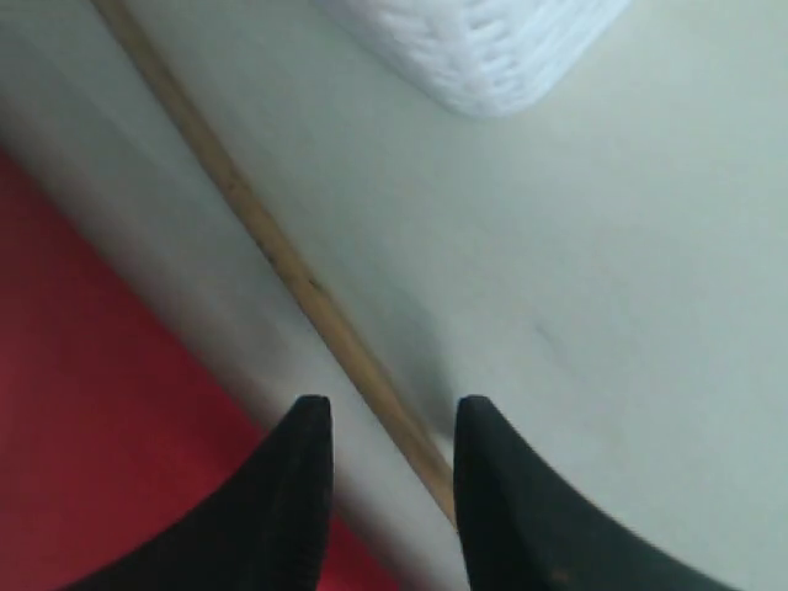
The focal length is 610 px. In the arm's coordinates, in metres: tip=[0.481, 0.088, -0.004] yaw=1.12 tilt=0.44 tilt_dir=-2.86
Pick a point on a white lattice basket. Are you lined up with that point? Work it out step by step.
White lattice basket: pixel (491, 49)
Going straight down, the gripper lands at: (420, 420)
Gap right in the image ≈ 0.017 m
Gap up in the image ≈ 0.073 m
Image right, in the arm's axes = (cos(yaw), sin(yaw)) = (cos(1.12), sin(1.12)) = (0.436, 0.900)
Image up, in the arm's axes = (-sin(yaw), cos(yaw)) = (-0.900, 0.436)
Move = gap right * image right + gap up * image up = 0.017 * (0.436, 0.900) + 0.073 * (-0.900, 0.436) = (-0.058, 0.047) m
Goal = tip + move = (0.481, 0.088) + (-0.058, 0.047) = (0.423, 0.135) m
Distance to move = sqrt((-0.058)^2 + 0.047^2) = 0.075 m
Lined up (within 0.02 m)? 0.075 >= 0.02, so no
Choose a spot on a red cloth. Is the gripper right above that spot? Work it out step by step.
Red cloth: pixel (73, 419)
Going straight down, the gripper lands at: (420, 420)
Gap right in the image ≈ -0.086 m
Gap up in the image ≈ -0.006 m
Image right, in the arm's axes = (cos(yaw), sin(yaw)) = (cos(1.12), sin(1.12)) = (0.436, 0.900)
Image up, in the arm's axes = (-sin(yaw), cos(yaw)) = (-0.900, 0.436)
Move = gap right * image right + gap up * image up = -0.086 * (0.436, 0.900) + (-0.006) * (-0.900, 0.436) = (-0.032, -0.080) m
Goal = tip + move = (0.481, 0.088) + (-0.032, -0.080) = (0.449, 0.008) m
Distance to move = sqrt((-0.032)^2 + (-0.080)^2) = 0.086 m
Lined up (within 0.02 m)? 0.086 >= 0.02, so no
